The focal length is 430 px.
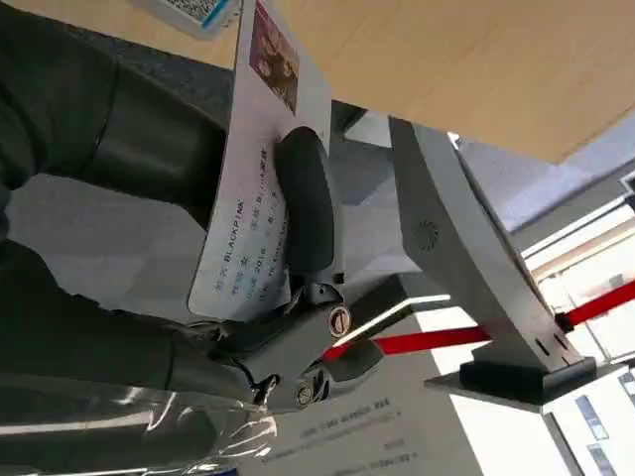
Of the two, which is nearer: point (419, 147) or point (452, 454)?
point (419, 147)

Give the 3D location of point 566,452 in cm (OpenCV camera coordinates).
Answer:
(196.5, 170.3, 339.1)

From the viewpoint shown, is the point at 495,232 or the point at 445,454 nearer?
the point at 495,232

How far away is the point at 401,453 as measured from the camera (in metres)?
3.058

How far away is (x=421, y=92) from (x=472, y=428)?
299.7 cm

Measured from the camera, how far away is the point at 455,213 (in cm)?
127.5

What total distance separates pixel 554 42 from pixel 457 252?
91.8 centimetres

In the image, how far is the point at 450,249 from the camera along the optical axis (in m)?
1.232

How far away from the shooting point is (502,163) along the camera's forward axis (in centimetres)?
227.8

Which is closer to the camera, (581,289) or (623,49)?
(623,49)

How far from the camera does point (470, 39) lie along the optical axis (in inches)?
12.04

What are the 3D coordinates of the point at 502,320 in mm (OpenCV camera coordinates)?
(477, 214, 1113)

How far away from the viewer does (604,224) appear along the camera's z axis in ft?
10.461

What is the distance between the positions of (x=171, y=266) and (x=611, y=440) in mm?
3408

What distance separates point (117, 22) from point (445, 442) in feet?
10.345

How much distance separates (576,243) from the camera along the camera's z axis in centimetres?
334.0

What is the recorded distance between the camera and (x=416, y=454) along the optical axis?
2.972 m
